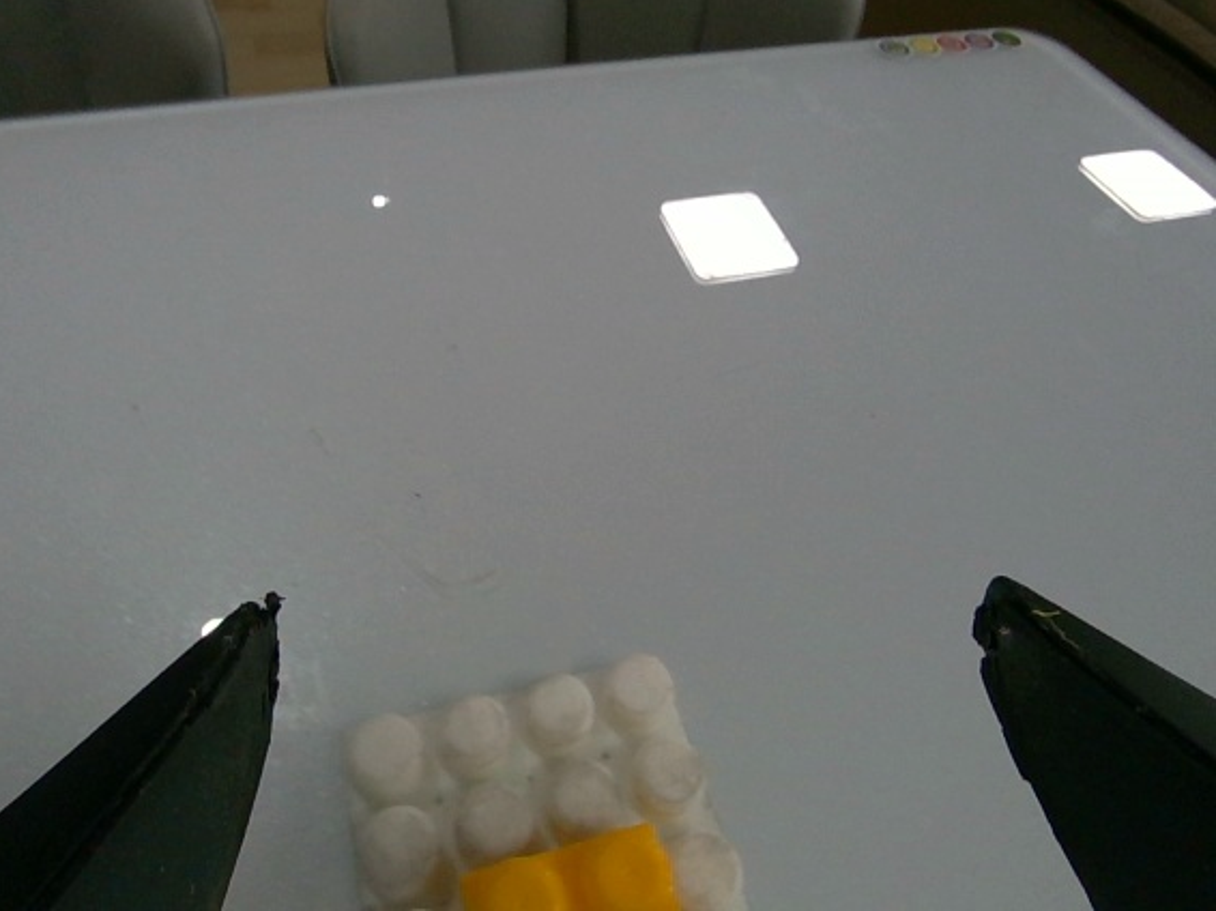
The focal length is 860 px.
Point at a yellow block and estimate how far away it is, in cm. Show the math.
Location: (570, 879)
Endpoints: (480, 866), (671, 866)
Size in the image = 671 − 480 = 191 px
Actual size ≈ 5.7 cm
Distance from the camera = focal length × actual size / size in the image = 860 × 5.7 / 191 = 25.7 cm
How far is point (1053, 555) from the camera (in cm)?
40.4
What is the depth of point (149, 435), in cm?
42.3
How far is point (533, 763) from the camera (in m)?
0.307
